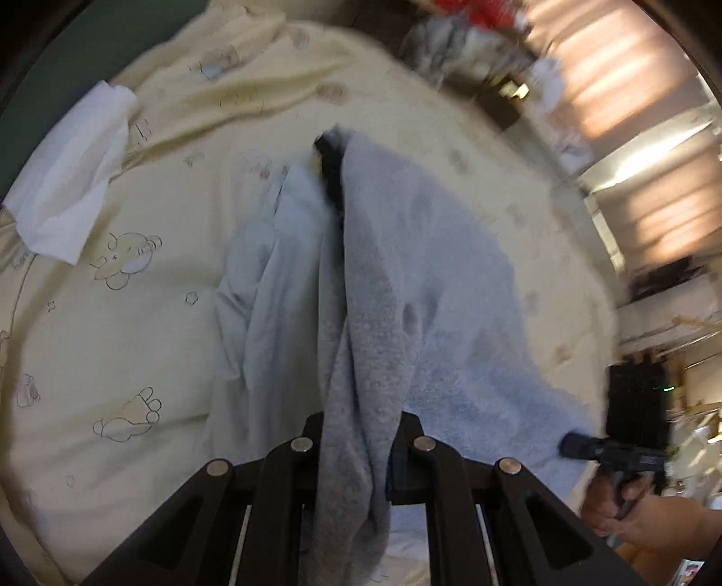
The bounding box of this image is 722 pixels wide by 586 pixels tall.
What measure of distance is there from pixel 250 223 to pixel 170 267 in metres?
0.065

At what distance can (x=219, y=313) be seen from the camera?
15.7 centimetres

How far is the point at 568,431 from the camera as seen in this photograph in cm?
19.2

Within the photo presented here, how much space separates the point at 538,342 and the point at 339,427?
0.471 m

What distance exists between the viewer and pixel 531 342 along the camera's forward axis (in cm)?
40.9

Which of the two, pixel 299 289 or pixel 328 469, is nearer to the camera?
pixel 328 469

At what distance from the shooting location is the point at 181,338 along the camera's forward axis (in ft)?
0.476

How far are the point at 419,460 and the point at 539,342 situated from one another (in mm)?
465

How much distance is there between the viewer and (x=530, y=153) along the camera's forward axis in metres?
0.991

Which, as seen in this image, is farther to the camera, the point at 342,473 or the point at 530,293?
the point at 530,293

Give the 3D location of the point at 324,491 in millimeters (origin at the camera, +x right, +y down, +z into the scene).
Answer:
(-12, 57, 74)

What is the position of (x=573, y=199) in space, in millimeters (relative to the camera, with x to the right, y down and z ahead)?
(1441, -759, 1376)

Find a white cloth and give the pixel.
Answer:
(67, 171)

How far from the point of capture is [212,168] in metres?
0.181

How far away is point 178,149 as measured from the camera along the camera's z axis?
0.165m

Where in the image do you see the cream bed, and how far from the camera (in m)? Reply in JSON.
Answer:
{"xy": [135, 316], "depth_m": 0.131}

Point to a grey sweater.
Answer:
[406, 288]

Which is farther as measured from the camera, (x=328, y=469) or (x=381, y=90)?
(x=381, y=90)

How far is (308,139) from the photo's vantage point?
24.7 cm

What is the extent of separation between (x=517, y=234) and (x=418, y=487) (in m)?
0.532
